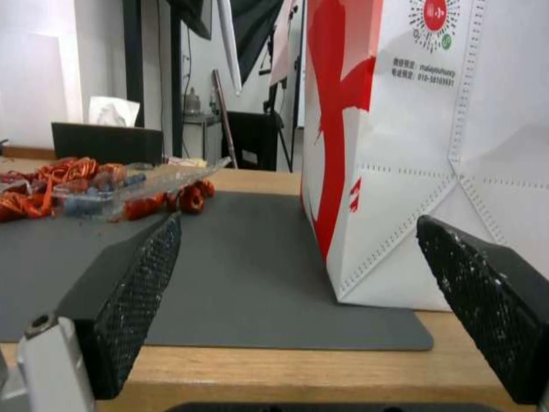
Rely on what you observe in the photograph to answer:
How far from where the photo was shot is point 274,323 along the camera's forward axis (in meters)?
0.247

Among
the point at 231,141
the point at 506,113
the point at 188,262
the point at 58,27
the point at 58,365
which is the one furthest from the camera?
the point at 231,141

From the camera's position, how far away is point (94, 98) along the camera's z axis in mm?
745

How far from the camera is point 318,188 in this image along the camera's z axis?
33.6 cm

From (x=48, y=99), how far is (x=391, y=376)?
90.9cm

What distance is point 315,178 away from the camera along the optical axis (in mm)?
351

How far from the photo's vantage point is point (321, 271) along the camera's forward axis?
32.9 cm

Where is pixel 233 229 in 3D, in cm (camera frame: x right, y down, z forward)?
(-6.2, 2.7, 42.3)

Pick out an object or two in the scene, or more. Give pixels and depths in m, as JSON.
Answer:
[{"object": "bag", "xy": [413, 173], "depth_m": 0.246}, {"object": "dark mat", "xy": [238, 272], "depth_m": 0.319}]

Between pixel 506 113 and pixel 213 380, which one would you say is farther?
pixel 506 113

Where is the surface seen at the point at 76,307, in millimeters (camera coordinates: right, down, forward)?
(-51, 20, 73)

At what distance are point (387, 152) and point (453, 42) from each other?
0.082 meters

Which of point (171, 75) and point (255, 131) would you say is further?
point (255, 131)

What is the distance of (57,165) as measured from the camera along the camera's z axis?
0.481 m

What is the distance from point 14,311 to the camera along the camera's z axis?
0.759 feet

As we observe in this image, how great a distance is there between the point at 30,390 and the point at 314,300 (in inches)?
9.48

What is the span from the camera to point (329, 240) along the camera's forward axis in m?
0.295

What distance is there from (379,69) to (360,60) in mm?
17
